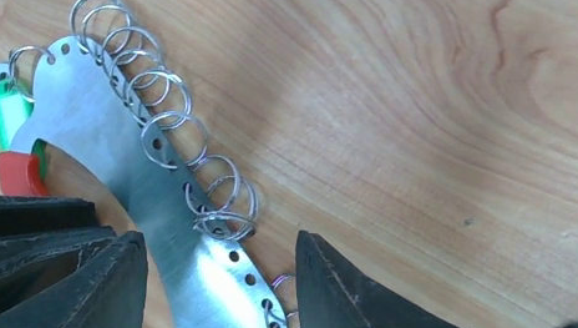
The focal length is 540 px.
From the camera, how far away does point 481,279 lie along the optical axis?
0.545ft

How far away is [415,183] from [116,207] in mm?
115

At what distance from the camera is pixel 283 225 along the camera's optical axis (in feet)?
0.608

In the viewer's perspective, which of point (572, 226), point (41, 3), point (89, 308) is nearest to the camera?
point (89, 308)

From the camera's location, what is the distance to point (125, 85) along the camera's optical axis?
7.82 inches

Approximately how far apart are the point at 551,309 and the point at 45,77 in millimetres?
196

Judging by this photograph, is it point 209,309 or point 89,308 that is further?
point 209,309

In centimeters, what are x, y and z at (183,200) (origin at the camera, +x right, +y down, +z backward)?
(-3.9, 1.3, -19.3)

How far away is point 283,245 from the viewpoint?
186 mm

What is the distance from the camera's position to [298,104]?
18.0cm

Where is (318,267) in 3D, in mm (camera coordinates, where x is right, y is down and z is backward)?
(6, 22, -113)

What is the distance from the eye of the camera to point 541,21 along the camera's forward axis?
0.512 feet

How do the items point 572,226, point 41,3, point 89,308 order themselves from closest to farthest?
point 89,308 → point 572,226 → point 41,3

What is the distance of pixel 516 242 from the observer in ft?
0.532

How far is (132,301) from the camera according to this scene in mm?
122

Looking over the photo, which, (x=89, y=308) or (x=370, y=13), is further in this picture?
(x=370, y=13)

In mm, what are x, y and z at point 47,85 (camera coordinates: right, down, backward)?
(-99, -32, -210)

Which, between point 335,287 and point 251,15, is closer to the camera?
point 335,287

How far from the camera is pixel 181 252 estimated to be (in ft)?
0.638

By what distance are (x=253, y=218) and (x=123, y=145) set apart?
0.058 m

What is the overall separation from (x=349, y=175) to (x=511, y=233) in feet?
0.163

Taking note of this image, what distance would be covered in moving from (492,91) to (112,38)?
0.136m

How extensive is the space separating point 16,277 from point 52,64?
9.2cm
